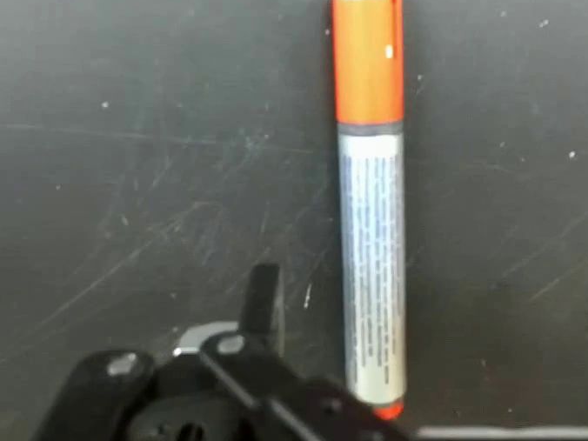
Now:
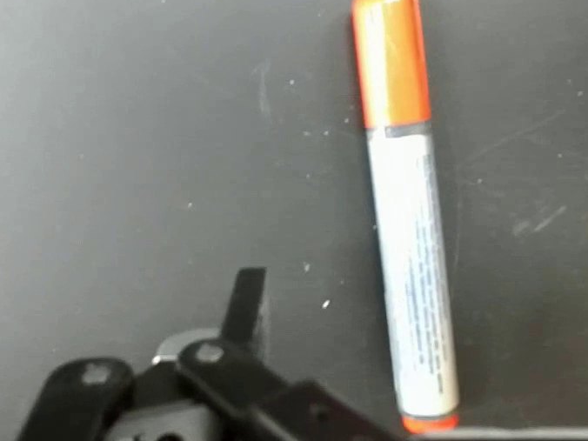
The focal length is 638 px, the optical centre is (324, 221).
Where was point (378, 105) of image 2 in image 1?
moved
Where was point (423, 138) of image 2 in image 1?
moved
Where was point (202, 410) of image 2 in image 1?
on the gripper
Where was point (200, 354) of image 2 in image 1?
on the gripper
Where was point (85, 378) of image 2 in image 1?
on the gripper
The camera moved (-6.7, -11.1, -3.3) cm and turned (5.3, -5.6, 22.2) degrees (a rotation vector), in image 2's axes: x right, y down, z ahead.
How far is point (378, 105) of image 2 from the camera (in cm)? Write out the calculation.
Same point in image 1: it moved, so can't triangulate
Estimated depth ≈ 17.8 cm
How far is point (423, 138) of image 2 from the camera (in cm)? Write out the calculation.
Same point in image 1: it moved, so can't triangulate
Estimated depth ≈ 18.1 cm
